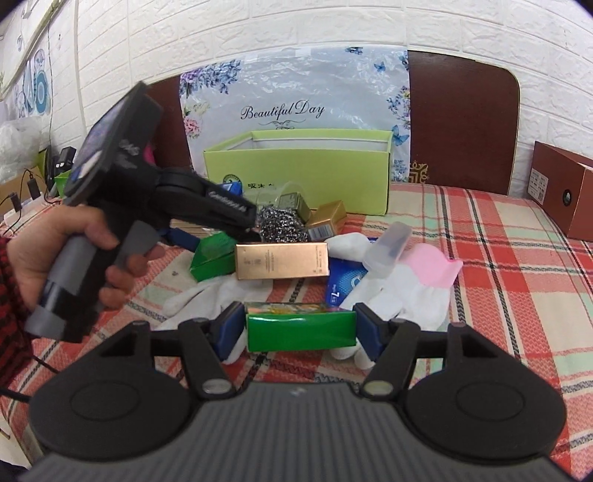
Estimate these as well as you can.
**Depth estimate for the pink cloth, please.**
9.6 inches

**What depth would a depth sensor at the camera report for point <97, 286>?**
5.5 inches

**At which pixel can you see a copper box, and how far away, in inches?**
<282, 261>, 9.2 inches

